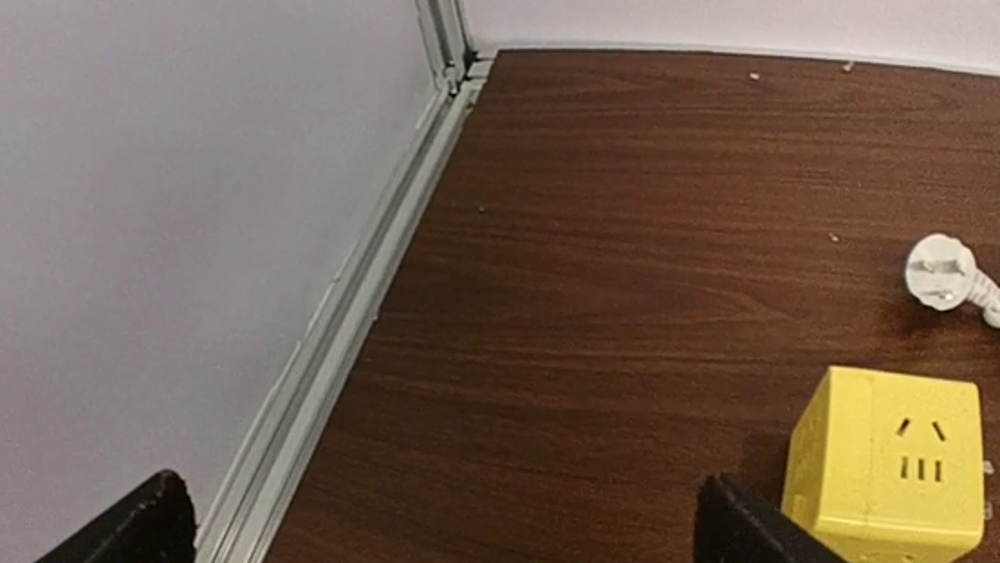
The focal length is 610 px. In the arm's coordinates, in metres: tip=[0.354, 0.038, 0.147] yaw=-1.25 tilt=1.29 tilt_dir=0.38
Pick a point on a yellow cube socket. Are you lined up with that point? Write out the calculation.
Yellow cube socket: pixel (885, 462)
Where the gripper would land if it went straight down: below the image
Offset right in the image ≈ 0.122 m
Offset up in the image ≈ 0.019 m
Image right, in the arm's axes = (cos(yaw), sin(yaw)) = (cos(-1.25), sin(-1.25)) = (0.315, -0.949)
Image up, in the arm's axes = (-sin(yaw), cos(yaw)) = (0.949, 0.315)
Move = offset right × image right + offset up × image up = 0.122 × (0.315, -0.949) + 0.019 × (0.949, 0.315) = (0.056, -0.110) m
New position = tip + move = (0.354, 0.038) + (0.056, -0.110) = (0.410, -0.072) m
Distance to move = √(0.056² + (-0.110)²) = 0.123 m
Lined up (within 0.02 m)? 0.123 ≥ 0.02, so no
